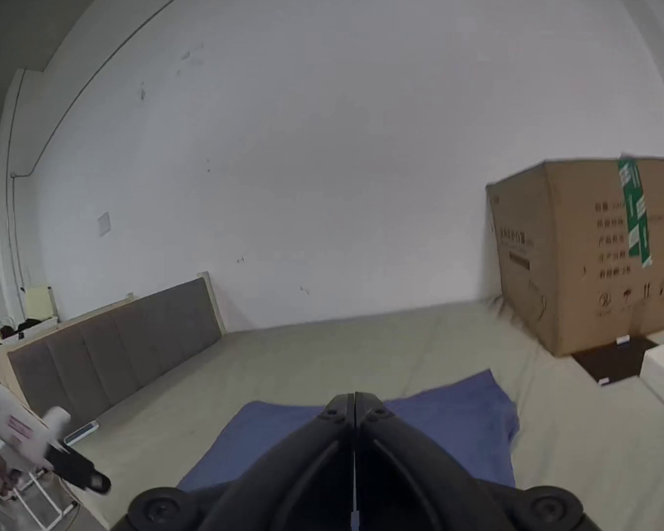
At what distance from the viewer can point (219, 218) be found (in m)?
1.45

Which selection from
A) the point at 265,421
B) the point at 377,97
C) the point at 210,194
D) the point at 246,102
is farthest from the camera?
the point at 210,194

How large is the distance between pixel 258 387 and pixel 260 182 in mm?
981

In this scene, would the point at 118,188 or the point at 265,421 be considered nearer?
the point at 265,421

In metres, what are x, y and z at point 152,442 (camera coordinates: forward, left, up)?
(0.553, 0.505, -0.469)

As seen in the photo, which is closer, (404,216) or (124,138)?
(404,216)

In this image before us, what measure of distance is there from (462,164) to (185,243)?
1566 mm

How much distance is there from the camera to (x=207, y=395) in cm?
79.3

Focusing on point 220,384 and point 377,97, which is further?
point 377,97

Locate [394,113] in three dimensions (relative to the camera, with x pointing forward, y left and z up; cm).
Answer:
(110.6, -26.6, 68.4)

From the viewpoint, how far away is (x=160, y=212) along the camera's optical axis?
159.1 centimetres

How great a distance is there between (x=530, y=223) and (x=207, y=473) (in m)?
1.00

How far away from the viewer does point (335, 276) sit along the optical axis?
1.31m

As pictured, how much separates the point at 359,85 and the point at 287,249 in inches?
34.20

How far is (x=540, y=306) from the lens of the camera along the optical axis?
634mm

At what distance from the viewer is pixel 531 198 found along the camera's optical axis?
1.959 feet

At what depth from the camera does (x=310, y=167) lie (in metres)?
1.26

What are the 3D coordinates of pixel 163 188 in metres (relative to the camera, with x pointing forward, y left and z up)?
(1.550, 1.086, 0.507)

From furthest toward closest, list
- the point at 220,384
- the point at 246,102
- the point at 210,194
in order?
the point at 210,194 → the point at 246,102 → the point at 220,384

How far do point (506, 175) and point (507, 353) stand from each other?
78.4cm

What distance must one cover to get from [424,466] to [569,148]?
4.719ft

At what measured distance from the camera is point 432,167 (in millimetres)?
1102

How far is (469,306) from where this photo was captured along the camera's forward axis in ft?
3.45
